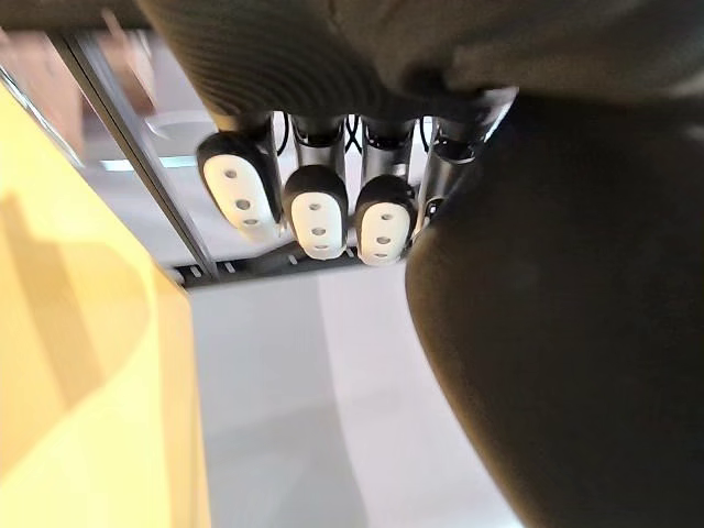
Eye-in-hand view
From where this photo was taken, how far away is the spot at pixel (609,228) in cm? Round it.
6cm
From the camera's point of view, is the spot at pixel (433,332) more than 10cm away?
no
Depth to the spot at pixel (616,441), please. (Unit: cm) Round it.
5cm
Let me know the depth of the spot at pixel (341,211). (Unit: cm) Round it.
10cm
The spot at pixel (238,273) or the spot at pixel (689,503): which one is nearer the camera?
the spot at pixel (689,503)
How far from the camera would you say the spot at pixel (495,386) is in cm? Round it.
7cm
